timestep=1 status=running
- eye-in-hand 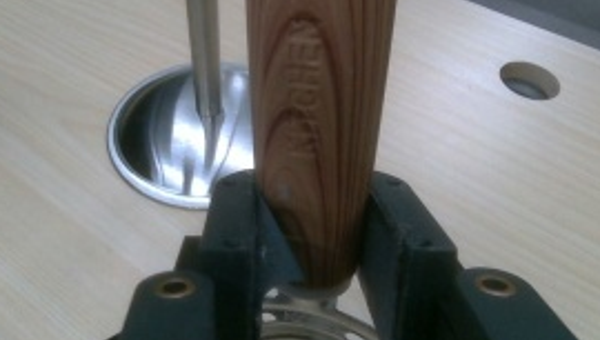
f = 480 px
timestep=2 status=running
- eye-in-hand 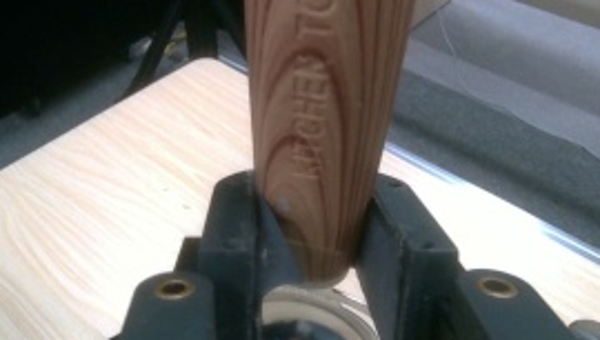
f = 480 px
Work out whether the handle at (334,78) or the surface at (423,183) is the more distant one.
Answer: The surface at (423,183).
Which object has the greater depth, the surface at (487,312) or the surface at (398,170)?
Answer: The surface at (398,170).
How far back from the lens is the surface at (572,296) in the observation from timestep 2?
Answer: Approx. 44.0 centimetres.
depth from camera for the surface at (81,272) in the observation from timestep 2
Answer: Approx. 41.6 centimetres.
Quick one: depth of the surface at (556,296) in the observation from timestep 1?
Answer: Approx. 29.7 centimetres.
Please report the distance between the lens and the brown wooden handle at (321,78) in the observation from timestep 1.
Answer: Approx. 7.9 centimetres.
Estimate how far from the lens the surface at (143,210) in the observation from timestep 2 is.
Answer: Approx. 46.9 centimetres.
